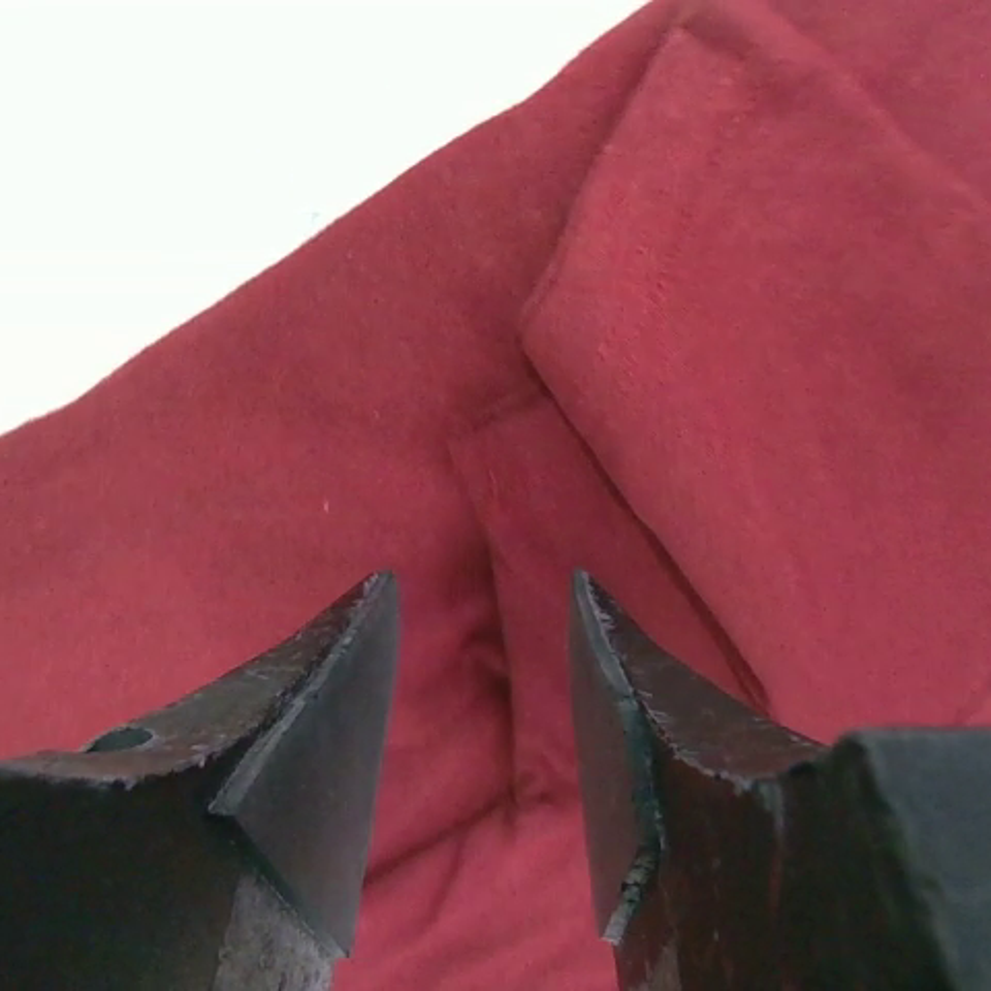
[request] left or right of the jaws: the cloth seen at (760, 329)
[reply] The answer is right.
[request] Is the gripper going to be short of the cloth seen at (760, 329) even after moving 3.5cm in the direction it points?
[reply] Yes.
